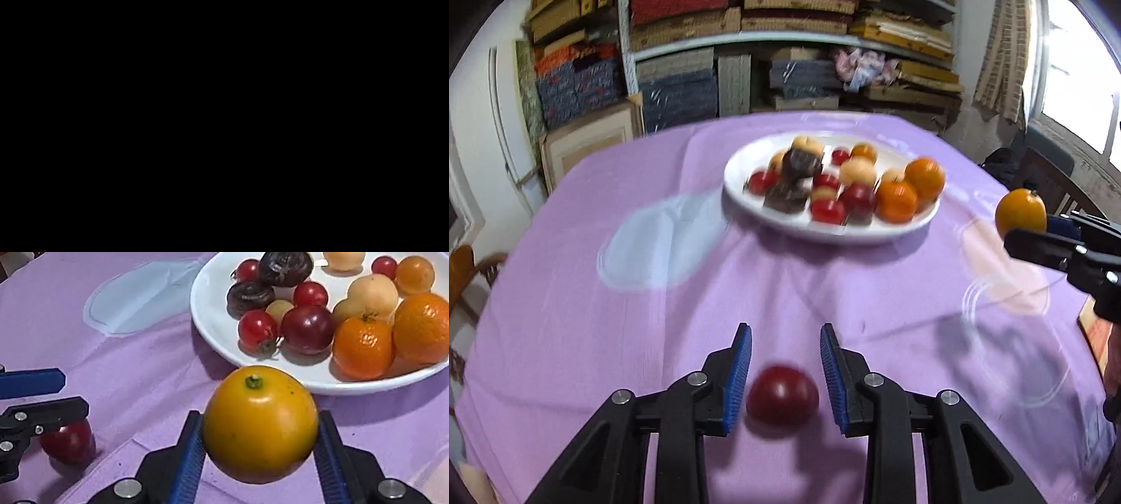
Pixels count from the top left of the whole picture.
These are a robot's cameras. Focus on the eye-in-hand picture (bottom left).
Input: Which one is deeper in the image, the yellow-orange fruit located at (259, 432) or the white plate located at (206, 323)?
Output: white plate
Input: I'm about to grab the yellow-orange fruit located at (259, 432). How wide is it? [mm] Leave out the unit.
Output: 35
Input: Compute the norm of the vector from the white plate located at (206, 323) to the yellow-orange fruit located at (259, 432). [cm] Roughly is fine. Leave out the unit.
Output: 20
